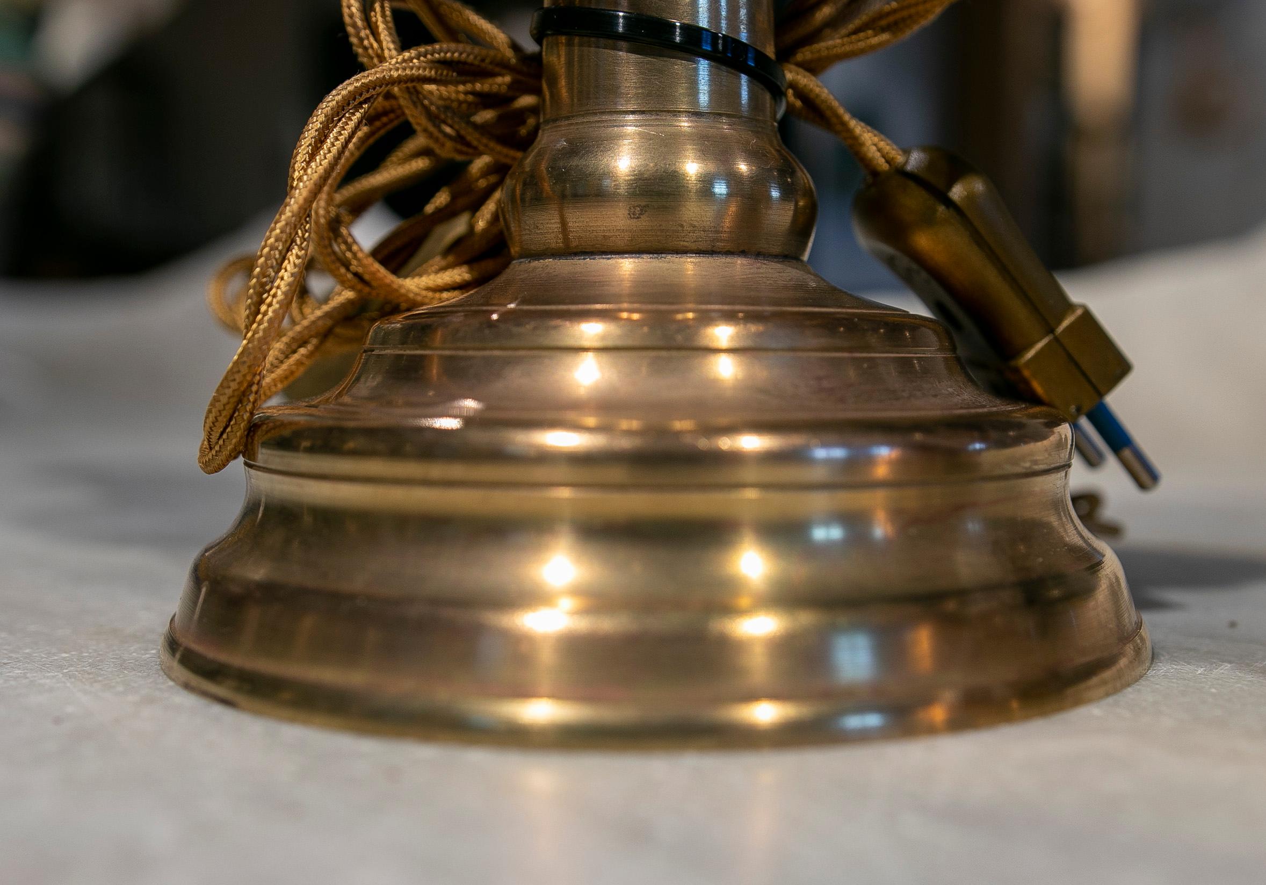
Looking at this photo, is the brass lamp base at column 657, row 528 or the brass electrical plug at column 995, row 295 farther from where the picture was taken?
The brass electrical plug.

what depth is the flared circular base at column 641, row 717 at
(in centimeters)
Approximately 28.6 centimeters.

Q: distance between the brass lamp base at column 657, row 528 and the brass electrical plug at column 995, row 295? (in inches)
Approximately 4.0 inches.

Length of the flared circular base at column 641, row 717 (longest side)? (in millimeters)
Approximately 145 millimeters.

